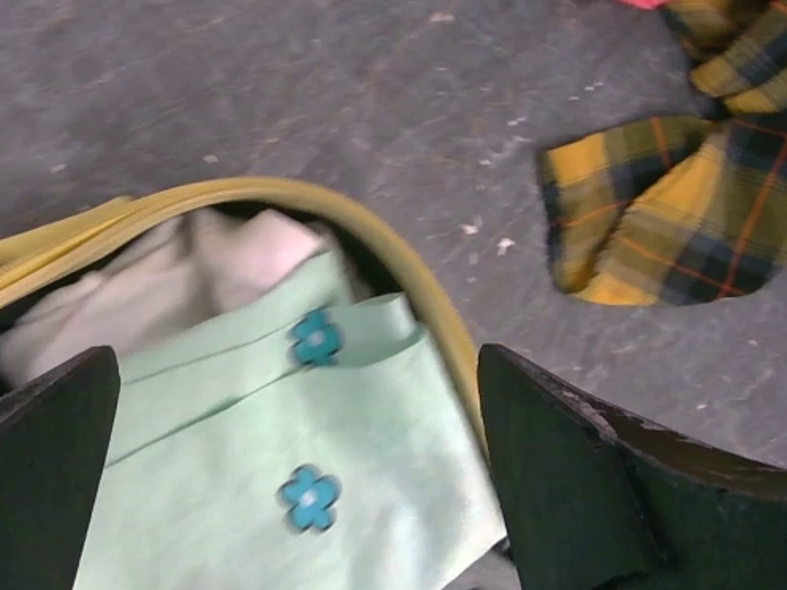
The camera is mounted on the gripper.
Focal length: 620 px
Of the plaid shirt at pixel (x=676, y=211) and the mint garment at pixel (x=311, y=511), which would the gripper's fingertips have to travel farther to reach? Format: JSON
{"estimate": "plaid shirt"}
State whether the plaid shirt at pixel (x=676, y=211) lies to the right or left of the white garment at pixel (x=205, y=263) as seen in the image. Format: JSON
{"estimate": "right"}
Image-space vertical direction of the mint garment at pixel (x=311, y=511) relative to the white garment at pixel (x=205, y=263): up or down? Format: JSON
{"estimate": "down"}
